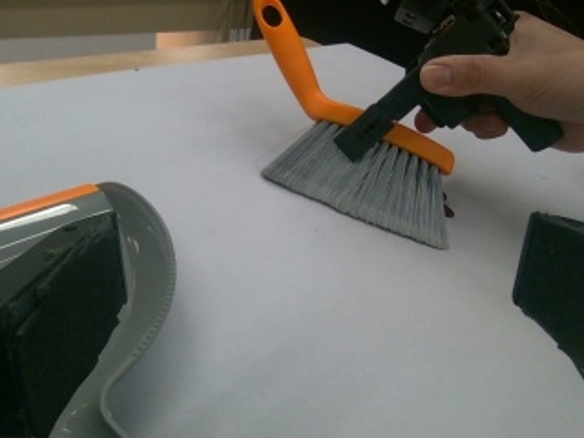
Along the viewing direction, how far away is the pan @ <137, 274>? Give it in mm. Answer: 200
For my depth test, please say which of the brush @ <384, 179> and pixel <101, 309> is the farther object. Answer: brush @ <384, 179>
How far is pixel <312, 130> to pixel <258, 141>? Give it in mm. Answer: 61
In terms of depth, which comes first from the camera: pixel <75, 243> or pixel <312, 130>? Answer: pixel <75, 243>
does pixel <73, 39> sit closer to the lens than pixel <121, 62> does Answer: No
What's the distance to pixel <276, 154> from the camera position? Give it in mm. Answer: 340
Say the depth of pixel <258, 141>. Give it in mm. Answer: 351
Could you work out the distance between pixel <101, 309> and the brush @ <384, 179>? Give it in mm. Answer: 251
